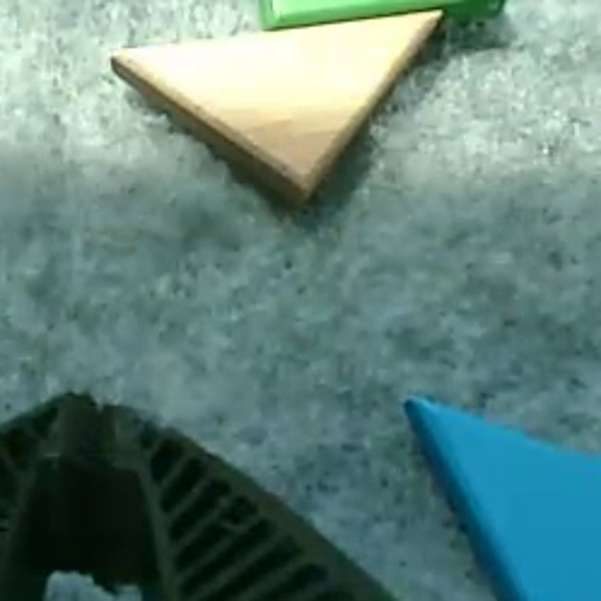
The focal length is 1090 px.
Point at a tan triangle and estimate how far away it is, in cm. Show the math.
Position in the image: (278, 100)
Edges: (275, 32), (295, 200)
Size in pixels = √((295 - 275)² + (200 - 32)²) = 169 px
Physical size ≈ 2.5 cm
Depth = focal length × physical size / size in pixels = 1090 × 2.5 / 169 = 16.1 cm
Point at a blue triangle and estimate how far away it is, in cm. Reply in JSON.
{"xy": [580, 537], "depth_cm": 13.8}
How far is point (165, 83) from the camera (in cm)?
15.5
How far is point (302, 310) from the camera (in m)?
0.15
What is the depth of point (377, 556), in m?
0.15
